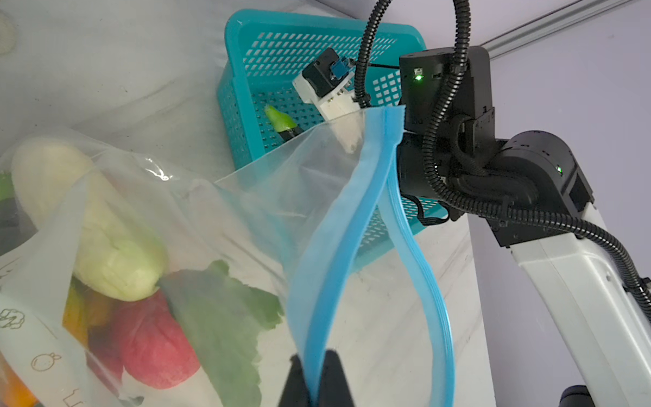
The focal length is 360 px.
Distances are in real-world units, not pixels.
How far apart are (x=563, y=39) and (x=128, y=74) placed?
2.487ft

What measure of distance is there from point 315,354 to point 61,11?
0.391m

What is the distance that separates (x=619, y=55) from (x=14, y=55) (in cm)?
85.8

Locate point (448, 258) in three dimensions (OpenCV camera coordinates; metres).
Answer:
(0.231, 0.094, 0.713)

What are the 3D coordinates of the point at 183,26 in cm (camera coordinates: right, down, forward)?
(-16.2, -18.9, 39.9)

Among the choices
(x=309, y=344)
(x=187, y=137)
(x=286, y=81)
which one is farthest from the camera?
(x=286, y=81)

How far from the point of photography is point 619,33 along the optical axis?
2.066ft

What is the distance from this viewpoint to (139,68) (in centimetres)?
36.4

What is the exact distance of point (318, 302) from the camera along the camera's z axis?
0.094 m

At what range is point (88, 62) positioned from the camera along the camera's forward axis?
1.094ft

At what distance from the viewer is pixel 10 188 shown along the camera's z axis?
0.265 m

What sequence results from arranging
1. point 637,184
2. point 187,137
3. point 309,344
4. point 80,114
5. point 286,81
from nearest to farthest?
point 309,344 → point 80,114 → point 187,137 → point 286,81 → point 637,184

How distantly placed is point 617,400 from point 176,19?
1.683 ft

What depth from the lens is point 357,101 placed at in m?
0.330

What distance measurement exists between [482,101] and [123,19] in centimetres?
35.4

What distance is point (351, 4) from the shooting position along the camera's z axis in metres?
0.571

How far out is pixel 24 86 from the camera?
0.300m

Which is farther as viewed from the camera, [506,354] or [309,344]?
[506,354]

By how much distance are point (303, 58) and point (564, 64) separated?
552 millimetres

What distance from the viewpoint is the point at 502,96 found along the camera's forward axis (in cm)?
78.1

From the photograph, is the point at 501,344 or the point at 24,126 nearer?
the point at 24,126

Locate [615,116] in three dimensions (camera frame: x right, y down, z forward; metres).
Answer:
(0.510, -0.145, 0.644)
